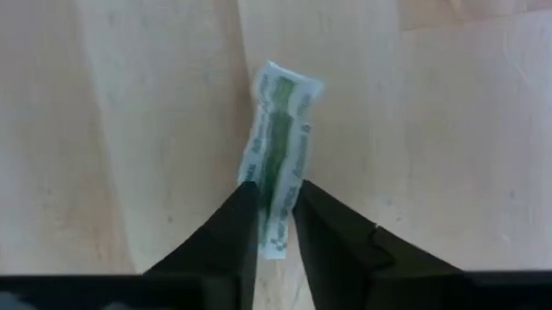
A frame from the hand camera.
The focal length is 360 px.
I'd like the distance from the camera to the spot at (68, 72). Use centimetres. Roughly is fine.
The depth is 9 centimetres.
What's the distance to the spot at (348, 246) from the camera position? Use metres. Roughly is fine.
Close to 0.07 metres.
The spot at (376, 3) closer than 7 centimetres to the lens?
No
